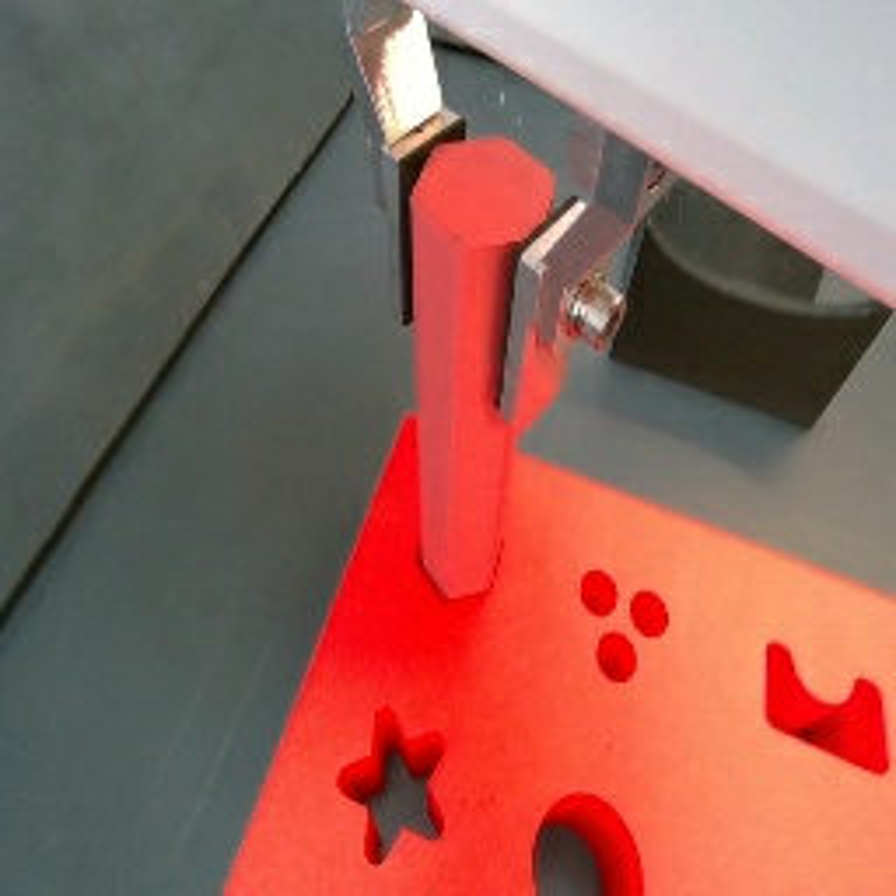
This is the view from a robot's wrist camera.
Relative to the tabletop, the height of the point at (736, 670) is 2.0 inches.
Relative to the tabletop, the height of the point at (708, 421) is 0.0 inches.
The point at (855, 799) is 2.0 inches above the tabletop.
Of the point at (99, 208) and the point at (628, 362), the point at (99, 208) is higher.
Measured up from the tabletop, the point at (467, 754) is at 2.0 inches.
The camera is 9.9 inches above the tabletop.
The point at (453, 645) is 2.0 inches above the tabletop.
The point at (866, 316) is 2.6 inches above the tabletop.
